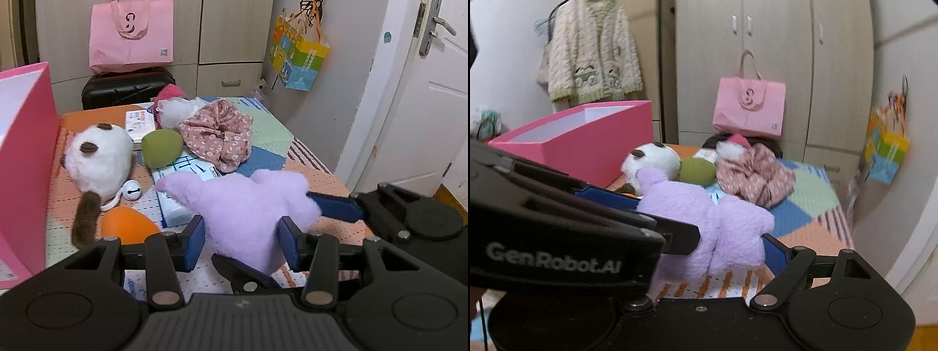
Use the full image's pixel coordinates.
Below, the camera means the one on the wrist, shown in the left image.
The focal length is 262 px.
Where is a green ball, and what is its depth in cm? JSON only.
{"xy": [161, 146], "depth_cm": 26.7}
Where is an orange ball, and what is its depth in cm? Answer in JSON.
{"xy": [128, 225], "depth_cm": 19.4}
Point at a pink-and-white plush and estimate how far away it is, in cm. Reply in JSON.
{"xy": [171, 107], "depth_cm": 32.6}
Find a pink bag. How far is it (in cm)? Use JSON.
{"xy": [131, 34], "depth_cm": 79.9}
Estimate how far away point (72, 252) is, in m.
0.19
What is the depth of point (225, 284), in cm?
19.7
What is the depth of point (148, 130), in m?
0.33
